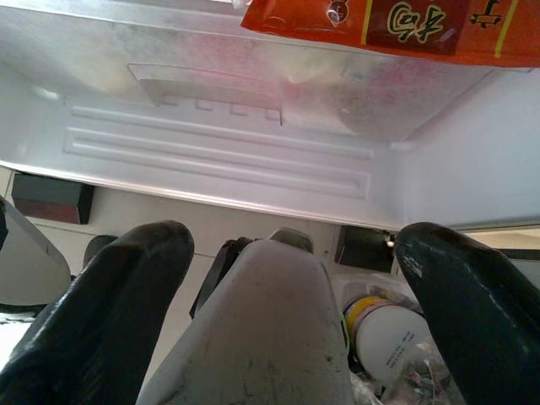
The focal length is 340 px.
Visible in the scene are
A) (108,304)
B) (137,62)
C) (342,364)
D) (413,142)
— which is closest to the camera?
(108,304)

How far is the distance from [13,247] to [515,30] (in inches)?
16.13

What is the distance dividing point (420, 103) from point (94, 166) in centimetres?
43.7

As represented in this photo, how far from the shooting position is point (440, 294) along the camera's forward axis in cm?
8.3

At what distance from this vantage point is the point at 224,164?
19.07 inches

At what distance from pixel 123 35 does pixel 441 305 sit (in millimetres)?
332

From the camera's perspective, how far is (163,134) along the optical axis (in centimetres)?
48.9

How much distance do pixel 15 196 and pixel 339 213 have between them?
1.723 ft

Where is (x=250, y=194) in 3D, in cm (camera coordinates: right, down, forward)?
(-2.7, -0.3, 48.2)

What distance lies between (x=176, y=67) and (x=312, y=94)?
5.83 inches

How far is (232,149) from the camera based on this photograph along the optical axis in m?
0.484

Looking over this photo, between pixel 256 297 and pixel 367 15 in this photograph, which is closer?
pixel 256 297

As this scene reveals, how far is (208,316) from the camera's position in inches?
4.64

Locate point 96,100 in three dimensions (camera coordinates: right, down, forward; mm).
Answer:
(-249, -138, 493)

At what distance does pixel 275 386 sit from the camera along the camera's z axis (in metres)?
0.091

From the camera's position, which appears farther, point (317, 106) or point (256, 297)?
point (317, 106)

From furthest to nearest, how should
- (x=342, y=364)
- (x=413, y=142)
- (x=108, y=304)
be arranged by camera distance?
(x=413, y=142) → (x=342, y=364) → (x=108, y=304)

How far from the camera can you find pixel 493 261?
0.071 metres

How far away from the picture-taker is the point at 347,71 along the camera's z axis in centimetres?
30.9

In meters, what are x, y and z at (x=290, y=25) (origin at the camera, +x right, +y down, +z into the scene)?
(0.011, -0.089, 0.178)

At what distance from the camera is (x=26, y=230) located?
1.125 ft

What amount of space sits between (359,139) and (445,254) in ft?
1.378

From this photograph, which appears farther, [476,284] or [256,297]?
[256,297]
